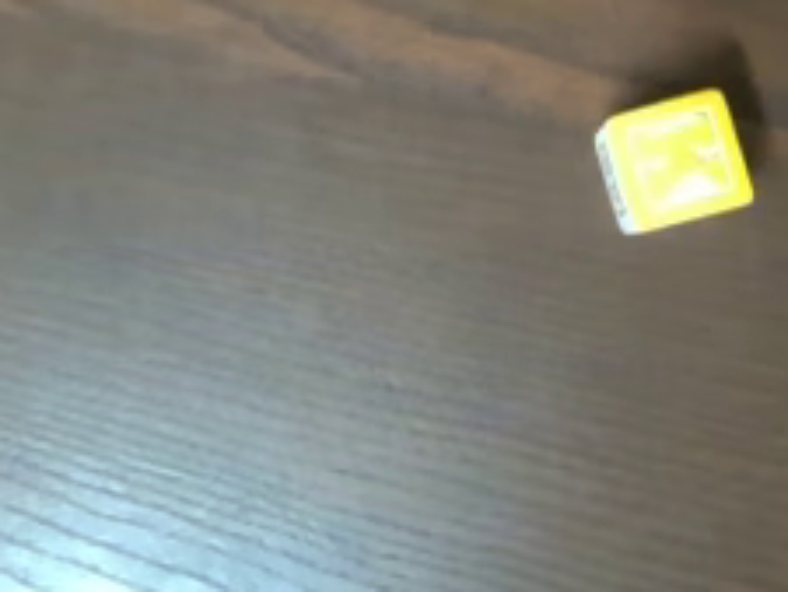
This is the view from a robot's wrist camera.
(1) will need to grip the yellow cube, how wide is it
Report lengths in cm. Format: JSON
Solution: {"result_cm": 3.4}
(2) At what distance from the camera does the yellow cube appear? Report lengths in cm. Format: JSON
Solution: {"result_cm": 28.7}
